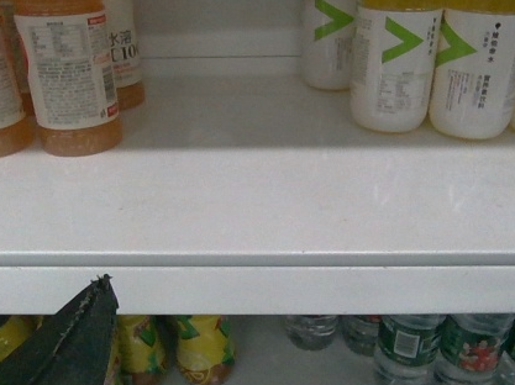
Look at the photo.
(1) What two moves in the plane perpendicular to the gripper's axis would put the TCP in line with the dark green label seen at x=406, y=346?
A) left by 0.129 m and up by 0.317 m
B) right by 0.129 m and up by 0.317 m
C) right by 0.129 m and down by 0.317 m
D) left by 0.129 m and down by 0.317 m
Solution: C
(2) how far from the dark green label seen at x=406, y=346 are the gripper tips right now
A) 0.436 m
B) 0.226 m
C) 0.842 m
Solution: A
